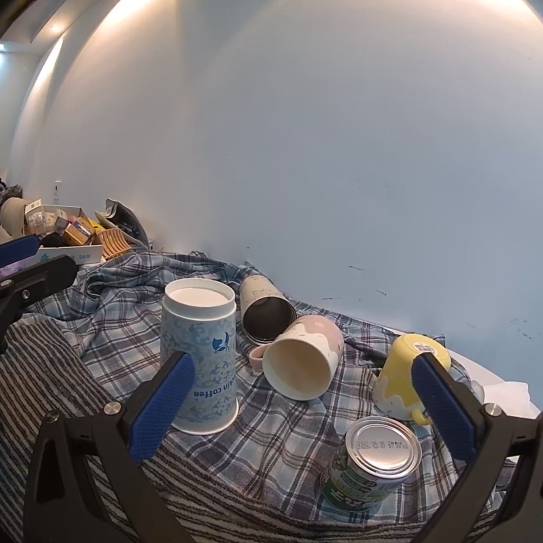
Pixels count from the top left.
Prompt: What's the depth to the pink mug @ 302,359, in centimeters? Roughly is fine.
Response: 27 cm

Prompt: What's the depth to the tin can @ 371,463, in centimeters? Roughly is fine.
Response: 14 cm

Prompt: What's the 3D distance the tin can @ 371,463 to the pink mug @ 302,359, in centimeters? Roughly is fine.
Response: 15 cm

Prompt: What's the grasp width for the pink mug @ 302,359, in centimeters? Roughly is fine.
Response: 8 cm

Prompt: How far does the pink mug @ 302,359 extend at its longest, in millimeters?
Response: 111 mm

